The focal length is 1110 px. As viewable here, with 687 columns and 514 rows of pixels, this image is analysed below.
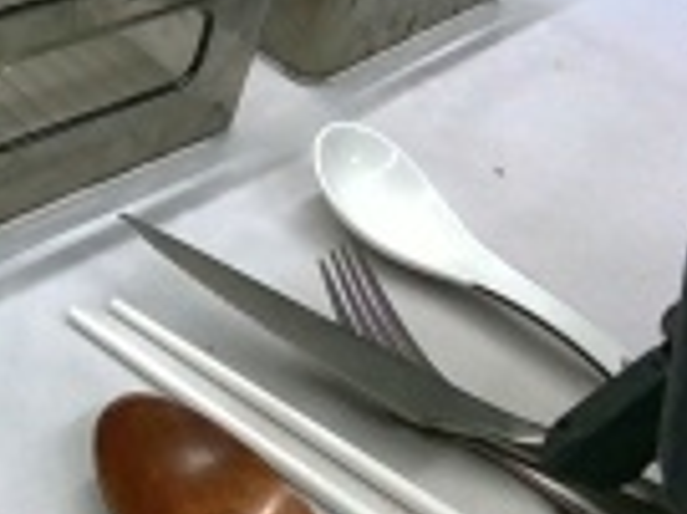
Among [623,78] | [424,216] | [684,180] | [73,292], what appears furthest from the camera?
[623,78]

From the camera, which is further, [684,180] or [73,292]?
[684,180]

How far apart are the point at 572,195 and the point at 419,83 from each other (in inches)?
2.94

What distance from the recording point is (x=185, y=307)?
311 mm

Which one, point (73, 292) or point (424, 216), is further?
point (424, 216)

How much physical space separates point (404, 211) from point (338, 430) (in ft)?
0.321

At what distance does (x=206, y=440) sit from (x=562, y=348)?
137 millimetres

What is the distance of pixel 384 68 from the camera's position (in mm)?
442

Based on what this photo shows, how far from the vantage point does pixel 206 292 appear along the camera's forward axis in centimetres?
31.8

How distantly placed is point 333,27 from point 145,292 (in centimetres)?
14.1

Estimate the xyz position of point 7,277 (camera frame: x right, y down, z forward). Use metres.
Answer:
(-0.093, 0.006, 0.297)

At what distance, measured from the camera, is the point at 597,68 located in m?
0.494

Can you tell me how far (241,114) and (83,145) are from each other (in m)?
0.086

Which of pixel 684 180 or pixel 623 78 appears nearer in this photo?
pixel 684 180

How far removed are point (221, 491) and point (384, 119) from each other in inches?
8.00

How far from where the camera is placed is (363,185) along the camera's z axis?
1.197 ft

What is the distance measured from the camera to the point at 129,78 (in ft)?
1.181

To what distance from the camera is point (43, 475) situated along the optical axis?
25.5 centimetres

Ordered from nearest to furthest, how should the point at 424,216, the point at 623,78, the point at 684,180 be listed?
1. the point at 424,216
2. the point at 684,180
3. the point at 623,78

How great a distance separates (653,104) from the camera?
1.591 feet

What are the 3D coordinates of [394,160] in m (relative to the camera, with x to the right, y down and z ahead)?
(0.015, -0.032, 0.370)

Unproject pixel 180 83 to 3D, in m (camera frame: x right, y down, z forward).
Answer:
(-0.051, -0.053, 0.335)

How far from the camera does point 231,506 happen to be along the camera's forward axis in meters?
0.245
